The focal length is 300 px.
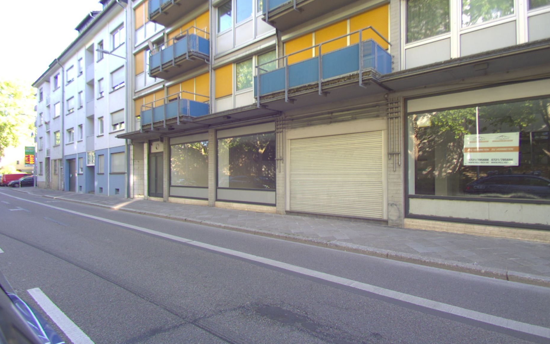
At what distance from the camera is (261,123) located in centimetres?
1129

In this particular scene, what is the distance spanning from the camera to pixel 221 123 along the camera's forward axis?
12.7 m

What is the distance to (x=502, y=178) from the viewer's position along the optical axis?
58.0 ft

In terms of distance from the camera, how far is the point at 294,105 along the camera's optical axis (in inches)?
374

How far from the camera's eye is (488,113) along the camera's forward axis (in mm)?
7823

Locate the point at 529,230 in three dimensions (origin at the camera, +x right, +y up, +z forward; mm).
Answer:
(5266, -1184, 6252)

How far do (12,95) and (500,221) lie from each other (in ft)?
343

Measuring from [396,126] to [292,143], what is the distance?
356cm

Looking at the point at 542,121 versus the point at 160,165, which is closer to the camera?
the point at 542,121

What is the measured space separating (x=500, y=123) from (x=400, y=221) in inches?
286

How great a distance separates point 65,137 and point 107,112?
10731 mm

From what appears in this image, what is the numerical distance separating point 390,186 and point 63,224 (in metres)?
10.2

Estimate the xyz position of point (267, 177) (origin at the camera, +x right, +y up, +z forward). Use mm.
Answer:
(-556, -403, 21557)

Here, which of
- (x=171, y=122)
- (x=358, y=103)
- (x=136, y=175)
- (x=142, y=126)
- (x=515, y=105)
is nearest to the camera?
(x=515, y=105)

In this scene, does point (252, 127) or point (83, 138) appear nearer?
point (252, 127)

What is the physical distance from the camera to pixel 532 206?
6261 mm

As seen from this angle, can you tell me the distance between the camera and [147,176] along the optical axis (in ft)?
56.2

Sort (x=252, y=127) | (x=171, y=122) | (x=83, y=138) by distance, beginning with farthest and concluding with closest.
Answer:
1. (x=83, y=138)
2. (x=171, y=122)
3. (x=252, y=127)

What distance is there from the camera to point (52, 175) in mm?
31733

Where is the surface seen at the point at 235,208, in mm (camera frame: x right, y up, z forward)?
(-1634, -1449, 12204)

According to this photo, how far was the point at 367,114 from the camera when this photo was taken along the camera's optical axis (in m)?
8.43

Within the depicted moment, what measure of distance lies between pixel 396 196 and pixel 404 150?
1214mm

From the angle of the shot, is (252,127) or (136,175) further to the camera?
(136,175)
